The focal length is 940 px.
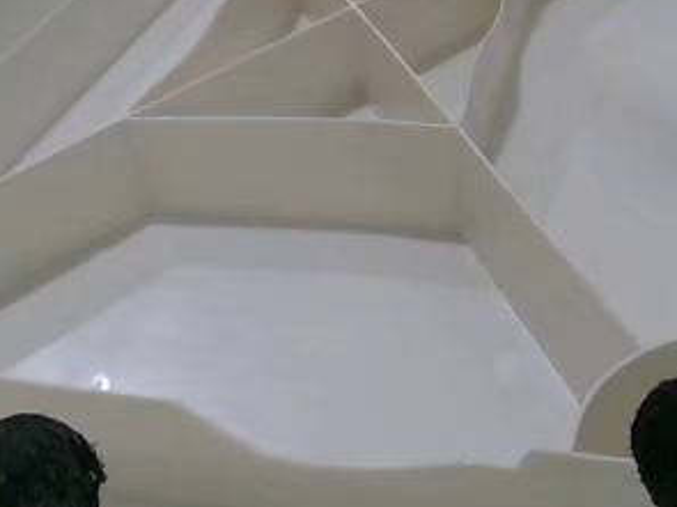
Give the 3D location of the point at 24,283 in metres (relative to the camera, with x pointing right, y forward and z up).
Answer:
(-0.078, 0.231, -0.008)

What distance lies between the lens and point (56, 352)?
0.21 meters

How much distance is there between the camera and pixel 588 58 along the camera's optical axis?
282 mm

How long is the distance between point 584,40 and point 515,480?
0.19m

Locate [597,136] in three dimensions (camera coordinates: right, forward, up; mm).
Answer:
(67, 248, 30)

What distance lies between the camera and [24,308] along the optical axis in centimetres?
22.2

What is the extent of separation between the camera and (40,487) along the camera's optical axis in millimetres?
84

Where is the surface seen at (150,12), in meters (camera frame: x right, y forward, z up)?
(-0.072, 0.367, 0.091)

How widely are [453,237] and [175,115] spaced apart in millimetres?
84

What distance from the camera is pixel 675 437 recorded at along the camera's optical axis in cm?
9.3

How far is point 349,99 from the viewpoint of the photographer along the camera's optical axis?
0.28 m

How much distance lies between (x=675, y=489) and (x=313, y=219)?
156mm

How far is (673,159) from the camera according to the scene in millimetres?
235

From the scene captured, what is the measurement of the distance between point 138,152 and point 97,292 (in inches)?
1.57

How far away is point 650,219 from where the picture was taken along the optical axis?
0.22 m

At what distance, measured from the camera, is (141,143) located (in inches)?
9.51
